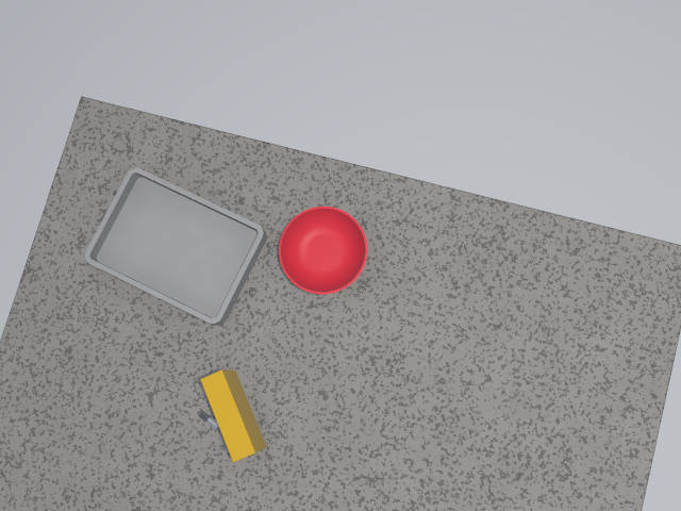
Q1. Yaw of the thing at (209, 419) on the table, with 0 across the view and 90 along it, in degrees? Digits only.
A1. 34

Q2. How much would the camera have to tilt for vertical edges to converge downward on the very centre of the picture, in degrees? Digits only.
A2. 10

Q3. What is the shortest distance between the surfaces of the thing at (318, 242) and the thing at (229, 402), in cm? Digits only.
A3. 15

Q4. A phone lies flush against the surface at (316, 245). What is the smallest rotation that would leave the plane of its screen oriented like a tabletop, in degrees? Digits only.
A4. 0

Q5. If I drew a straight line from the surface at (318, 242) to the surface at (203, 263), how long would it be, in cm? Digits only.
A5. 17

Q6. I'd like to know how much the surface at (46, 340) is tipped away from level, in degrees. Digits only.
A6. 0

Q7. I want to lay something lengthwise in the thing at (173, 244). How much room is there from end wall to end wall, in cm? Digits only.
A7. 21

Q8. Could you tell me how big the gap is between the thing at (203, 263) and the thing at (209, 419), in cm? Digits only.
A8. 12

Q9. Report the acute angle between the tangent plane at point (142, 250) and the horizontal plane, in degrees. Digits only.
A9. 0

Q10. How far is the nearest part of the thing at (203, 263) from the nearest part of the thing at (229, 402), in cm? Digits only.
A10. 7

